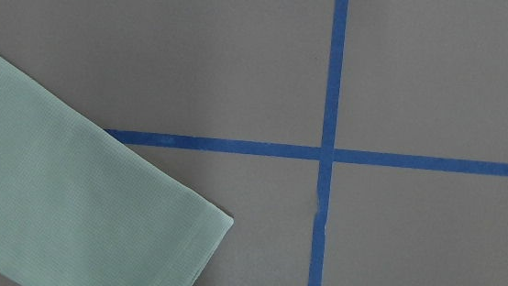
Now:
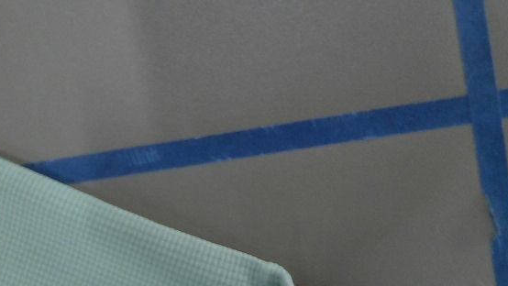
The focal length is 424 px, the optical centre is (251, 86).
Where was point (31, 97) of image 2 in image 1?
[118, 97]
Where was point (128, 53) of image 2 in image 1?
[171, 88]
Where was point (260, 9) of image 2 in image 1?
[239, 84]
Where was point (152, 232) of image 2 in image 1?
[161, 175]
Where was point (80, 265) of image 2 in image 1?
[121, 183]
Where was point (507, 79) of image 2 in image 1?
[339, 145]
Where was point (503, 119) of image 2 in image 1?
[333, 162]
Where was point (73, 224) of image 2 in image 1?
[124, 162]
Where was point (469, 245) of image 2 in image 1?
[304, 214]
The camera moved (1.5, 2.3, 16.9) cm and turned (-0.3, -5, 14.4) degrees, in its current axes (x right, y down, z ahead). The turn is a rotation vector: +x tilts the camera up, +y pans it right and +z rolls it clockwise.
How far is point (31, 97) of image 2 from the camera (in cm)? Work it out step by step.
Match in image 1: (118, 97)
Lens distortion: small
With the camera's turn undone = (118, 97) rotated by (0.3, 5, -14.4) degrees = (164, 122)
Parallax in x = 164 - 31 = 133 px
Pixels from centre = 164 - 251 = -87 px
Depth = (focal length * move right - pixels from centre * move ahead) / parallax = (424 * 1.5 - (-87) * 16.9) / 133 = (636 - (-1470.3)) / 133 = 2106.3 / 133 = 15.8 cm
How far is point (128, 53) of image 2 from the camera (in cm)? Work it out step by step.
Match in image 1: (171, 88)
Lens distortion: small
With the camera's turn undone = (171, 88) rotated by (0.3, 5, -14.4) degrees = (211, 101)
Parallax in x = 211 - 128 = 83 px
Pixels from centre = 211 - 251 = -40 px
Depth = (focal length * move right - pixels from centre * move ahead) / parallax = (424 * 1.5 - (-40) * 16.9) / 83 = (636 - (-676)) / 83 = 1312 / 83 = 15.8 cm
